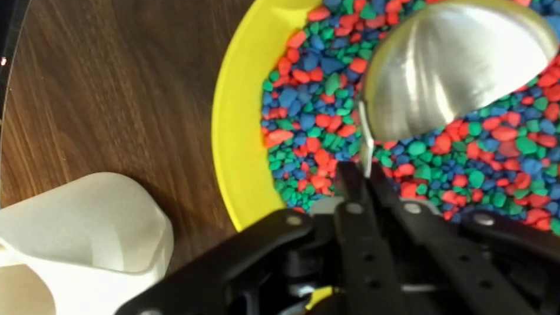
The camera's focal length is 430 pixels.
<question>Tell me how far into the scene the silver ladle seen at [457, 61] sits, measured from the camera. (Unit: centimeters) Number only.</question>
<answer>12.8</answer>
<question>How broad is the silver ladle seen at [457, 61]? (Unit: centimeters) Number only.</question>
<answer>3.5</answer>
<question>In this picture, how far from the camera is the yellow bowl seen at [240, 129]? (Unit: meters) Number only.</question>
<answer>0.203</answer>
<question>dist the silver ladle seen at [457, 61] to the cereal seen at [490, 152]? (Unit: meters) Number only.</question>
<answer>0.078</answer>
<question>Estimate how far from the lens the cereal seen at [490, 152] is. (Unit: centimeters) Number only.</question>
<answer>18.9</answer>
